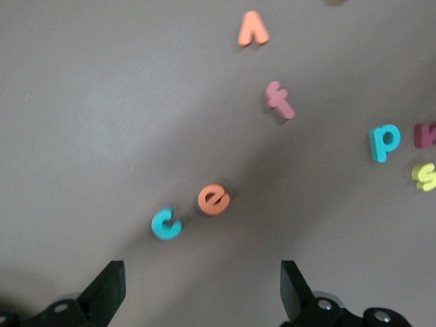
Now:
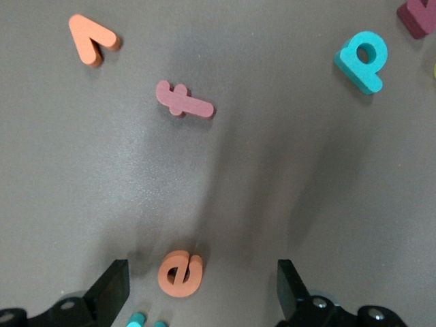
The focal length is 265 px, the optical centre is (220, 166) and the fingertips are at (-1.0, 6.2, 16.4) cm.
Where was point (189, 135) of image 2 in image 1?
[266, 121]
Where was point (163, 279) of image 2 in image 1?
[202, 196]
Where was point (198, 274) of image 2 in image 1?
[224, 205]
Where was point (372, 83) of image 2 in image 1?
[381, 156]
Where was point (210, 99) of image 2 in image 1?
[295, 108]
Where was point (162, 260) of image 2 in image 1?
[208, 185]
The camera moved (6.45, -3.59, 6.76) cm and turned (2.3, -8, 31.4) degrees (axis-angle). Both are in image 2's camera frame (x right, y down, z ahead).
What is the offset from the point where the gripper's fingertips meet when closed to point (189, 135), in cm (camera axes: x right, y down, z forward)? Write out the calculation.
Match in image 1: (266, 121)
Lens distortion: small
With the camera's turn undone = (266, 121) rotated by (-2.3, 8, -31.4) degrees = (275, 103)
Shift in x = 275 − 189 = 86 px
Pixels from centre = 275 − 220 = 55 px
Depth = (focal length × move right − pixels from centre × move ahead) ÷ shift = (265 × 6.45 − 55 × 6.76) ÷ 86 = (1709.25 − 371.8) ÷ 86 = 1337.45 ÷ 86 = 15.6 cm
Right of the camera = (x − centre x) × depth ÷ focal length = (189 − 220) × 15.6 ÷ 265 = -1.8 cm
Down from the camera = (y − centre y) × depth ÷ focal length = (135 − 166) × 15.6 ÷ 265 = -1.8 cm
From the fingertips = (right, down, depth) − fingertips = (-1.8, -1.8, 15.6) − (-1.0, 6.2, 16.4) = (-0.8, -8.0, -0.8) cm
Would closing now pinch that exact spot? no
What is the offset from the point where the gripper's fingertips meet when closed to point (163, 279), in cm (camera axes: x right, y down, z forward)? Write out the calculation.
Match in image 1: (202, 196)
Lens distortion: small
With the camera's turn undone = (202, 196) rotated by (-2.3, 8, -31.4) degrees = (259, 202)
Shift in x = 259 − 163 = 96 px
Pixels from centre = 259 − 220 = 39 px
Depth = (focal length × move right − pixels from centre × move ahead) ÷ shift = (265 × 6.45 − 39 × 6.76) ÷ 96 = (1709.25 − 263.64) ÷ 96 = 1445.61 ÷ 96 = 15.1 cm
Right of the camera = (x − centre x) × depth ÷ focal length = (163 − 220) × 15.1 ÷ 265 = -3.2 cm
Down from the camera = (y − centre y) × depth ÷ focal length = (279 − 166) × 15.1 ÷ 265 = 6.4 cm
From the fingertips = (right, down, depth) − fingertips = (-3.2, 6.4, 15.1) − (-1.0, 6.2, 16.4) = (-2.2, 0.2, -1.3) cm
Would closing now pinch that exact spot? maybe
